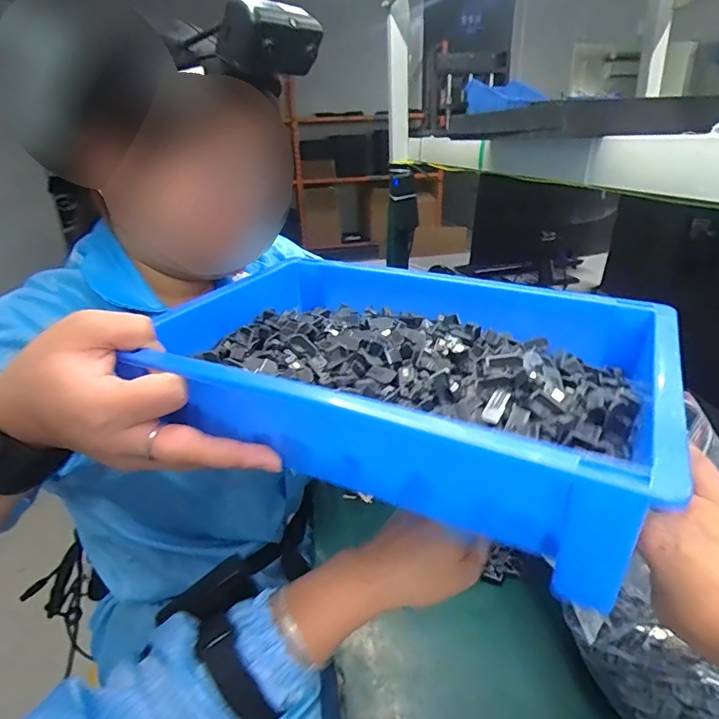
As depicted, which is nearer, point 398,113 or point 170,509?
point 170,509

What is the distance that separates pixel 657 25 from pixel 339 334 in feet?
4.661

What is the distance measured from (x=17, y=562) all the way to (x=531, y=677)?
1.374 meters

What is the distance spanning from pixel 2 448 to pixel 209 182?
293 millimetres

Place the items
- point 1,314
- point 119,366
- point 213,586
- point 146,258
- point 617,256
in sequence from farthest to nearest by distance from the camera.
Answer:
point 617,256 > point 146,258 > point 1,314 > point 213,586 > point 119,366

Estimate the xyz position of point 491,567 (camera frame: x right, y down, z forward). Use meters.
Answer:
(0.151, 0.238, 0.565)

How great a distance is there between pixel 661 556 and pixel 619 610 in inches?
6.54

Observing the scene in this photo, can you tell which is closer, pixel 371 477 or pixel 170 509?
pixel 371 477

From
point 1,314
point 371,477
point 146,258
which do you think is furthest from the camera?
point 146,258

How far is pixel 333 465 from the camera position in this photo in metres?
0.257

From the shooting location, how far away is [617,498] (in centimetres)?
17.7

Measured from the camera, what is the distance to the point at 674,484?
0.568 feet

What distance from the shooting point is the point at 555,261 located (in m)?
1.593

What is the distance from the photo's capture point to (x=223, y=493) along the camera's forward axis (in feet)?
1.654

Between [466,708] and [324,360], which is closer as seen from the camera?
[324,360]

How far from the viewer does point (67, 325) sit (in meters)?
0.273

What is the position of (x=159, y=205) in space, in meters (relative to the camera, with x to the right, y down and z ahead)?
(-0.182, -0.140, 0.448)

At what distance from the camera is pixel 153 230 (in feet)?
1.553

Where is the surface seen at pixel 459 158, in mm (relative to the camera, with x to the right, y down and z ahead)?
(221, -443, 1086)

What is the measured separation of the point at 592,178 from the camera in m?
0.543

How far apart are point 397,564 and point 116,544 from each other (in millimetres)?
362

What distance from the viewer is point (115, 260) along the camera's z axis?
494 mm

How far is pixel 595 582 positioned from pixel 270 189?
0.459 meters
